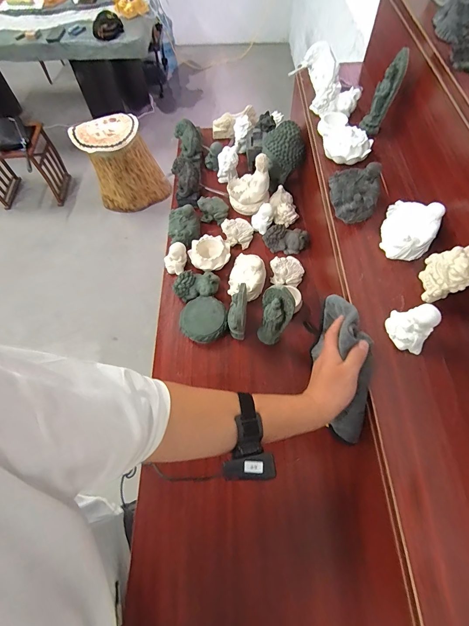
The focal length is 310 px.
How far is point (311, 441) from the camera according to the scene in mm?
613

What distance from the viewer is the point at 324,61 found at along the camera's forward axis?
2.810 ft

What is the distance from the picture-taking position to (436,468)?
0.444m

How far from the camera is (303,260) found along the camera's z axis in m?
0.857

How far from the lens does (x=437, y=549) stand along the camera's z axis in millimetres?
399

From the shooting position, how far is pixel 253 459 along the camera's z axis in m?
0.425

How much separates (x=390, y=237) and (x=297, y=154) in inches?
15.60

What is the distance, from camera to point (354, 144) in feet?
2.312

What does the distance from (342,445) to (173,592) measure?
0.384 meters

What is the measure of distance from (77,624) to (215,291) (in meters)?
0.602

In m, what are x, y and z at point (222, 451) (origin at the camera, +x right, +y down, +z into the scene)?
(-0.017, 0.193, 0.438)

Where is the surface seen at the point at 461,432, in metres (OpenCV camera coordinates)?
(0.334, 0.176, 0.463)

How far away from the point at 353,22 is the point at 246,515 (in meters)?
2.230

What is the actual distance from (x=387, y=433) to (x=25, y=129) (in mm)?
2723

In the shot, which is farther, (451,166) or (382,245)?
(451,166)

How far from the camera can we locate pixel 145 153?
1.945 meters

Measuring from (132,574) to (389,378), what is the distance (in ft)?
1.825

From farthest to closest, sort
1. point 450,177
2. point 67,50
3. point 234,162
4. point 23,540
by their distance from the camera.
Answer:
1. point 67,50
2. point 234,162
3. point 450,177
4. point 23,540

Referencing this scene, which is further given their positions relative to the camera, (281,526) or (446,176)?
(446,176)

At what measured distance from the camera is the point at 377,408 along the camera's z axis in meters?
0.487

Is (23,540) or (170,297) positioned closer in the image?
(23,540)

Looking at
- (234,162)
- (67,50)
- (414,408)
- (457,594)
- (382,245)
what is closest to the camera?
(457,594)

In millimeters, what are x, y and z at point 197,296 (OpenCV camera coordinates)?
(-94, -42, 794)
